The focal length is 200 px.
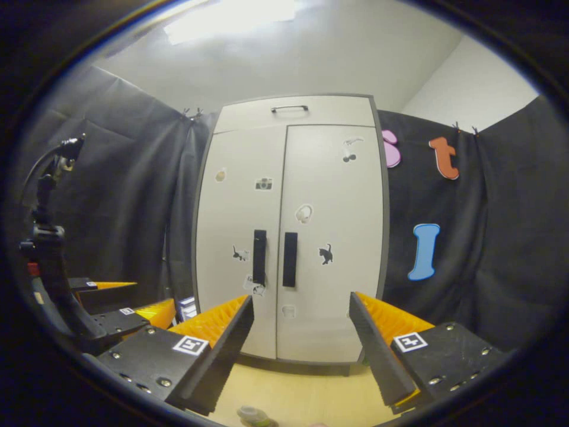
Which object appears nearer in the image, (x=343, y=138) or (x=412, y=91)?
(x=343, y=138)

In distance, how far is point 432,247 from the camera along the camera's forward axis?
69.7cm

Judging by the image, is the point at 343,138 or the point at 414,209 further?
the point at 414,209

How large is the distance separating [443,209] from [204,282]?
1.05m

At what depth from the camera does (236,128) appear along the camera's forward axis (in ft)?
1.75

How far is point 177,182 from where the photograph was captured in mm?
837

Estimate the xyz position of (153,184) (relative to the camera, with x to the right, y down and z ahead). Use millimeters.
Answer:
(-608, -156, 721)

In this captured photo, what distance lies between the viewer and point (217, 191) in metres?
0.50

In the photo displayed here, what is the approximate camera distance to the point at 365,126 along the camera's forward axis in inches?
17.92

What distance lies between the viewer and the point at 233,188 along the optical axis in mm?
488

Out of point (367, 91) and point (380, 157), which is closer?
point (380, 157)

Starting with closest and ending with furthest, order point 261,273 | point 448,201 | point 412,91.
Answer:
point 261,273 < point 448,201 < point 412,91

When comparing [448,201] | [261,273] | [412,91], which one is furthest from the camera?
[412,91]

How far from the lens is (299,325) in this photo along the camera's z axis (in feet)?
1.34

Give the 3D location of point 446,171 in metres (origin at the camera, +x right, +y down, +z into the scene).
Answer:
(0.821, -0.254, 0.689)

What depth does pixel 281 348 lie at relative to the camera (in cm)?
40.4

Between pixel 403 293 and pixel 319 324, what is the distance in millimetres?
598

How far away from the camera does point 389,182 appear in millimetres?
764

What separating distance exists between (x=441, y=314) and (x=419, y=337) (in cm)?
113.4

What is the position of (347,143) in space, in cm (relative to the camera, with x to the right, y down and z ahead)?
(16.2, -21.3, 45.3)

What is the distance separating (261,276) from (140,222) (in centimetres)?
65.4

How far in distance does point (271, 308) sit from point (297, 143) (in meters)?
0.49

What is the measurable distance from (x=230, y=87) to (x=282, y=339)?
2432 millimetres
